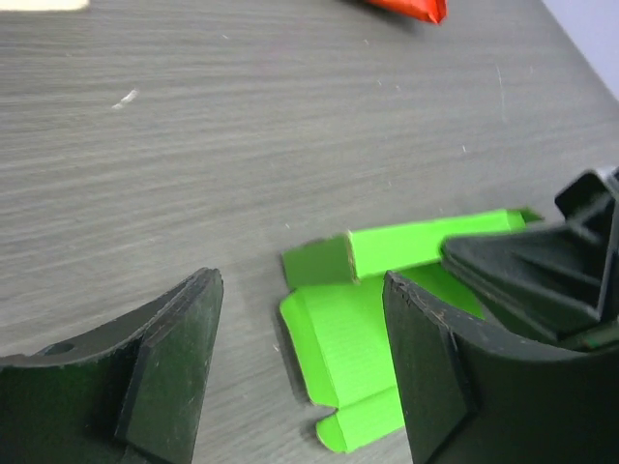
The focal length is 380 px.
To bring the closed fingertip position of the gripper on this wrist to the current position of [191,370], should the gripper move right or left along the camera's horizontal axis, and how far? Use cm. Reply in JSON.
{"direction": "left", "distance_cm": 3.2}

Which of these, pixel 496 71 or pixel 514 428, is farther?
pixel 496 71

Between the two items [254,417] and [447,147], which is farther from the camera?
[447,147]

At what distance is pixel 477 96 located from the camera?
1.395 feet

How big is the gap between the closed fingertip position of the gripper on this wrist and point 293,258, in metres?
0.09

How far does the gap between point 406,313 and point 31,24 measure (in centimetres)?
32.0

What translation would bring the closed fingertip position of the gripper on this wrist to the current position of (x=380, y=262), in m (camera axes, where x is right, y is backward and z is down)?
(0.039, -0.042, -0.004)

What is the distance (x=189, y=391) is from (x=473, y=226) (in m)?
0.18

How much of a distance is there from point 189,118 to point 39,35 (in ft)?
0.38

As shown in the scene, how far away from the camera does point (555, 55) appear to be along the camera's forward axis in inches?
21.39

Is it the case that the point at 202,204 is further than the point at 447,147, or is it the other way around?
the point at 447,147

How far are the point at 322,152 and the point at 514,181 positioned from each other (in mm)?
209

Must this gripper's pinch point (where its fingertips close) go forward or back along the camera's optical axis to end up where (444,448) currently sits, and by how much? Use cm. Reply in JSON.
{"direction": "back", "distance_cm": 6.2}

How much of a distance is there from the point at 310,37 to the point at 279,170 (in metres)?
0.17

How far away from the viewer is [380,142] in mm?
337

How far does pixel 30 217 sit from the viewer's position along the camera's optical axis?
213mm

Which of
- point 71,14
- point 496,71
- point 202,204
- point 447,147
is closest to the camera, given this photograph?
point 202,204

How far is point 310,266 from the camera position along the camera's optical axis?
8.66 inches

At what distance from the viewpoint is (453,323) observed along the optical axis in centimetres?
9.2

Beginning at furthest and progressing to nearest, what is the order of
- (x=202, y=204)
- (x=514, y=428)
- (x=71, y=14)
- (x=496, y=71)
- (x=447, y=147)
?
(x=496, y=71), (x=447, y=147), (x=71, y=14), (x=202, y=204), (x=514, y=428)

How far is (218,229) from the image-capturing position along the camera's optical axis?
0.819 ft

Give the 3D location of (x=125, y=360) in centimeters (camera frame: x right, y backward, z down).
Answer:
(-3.5, -7.2, 2.4)

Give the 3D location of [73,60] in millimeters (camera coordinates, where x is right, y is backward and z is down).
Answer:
(-167, -265, -122)

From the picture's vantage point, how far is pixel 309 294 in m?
0.24

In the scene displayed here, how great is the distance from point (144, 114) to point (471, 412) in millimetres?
272

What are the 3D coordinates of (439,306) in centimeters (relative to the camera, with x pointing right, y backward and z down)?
(3.5, -10.4, 2.0)

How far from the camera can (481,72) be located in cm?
45.1
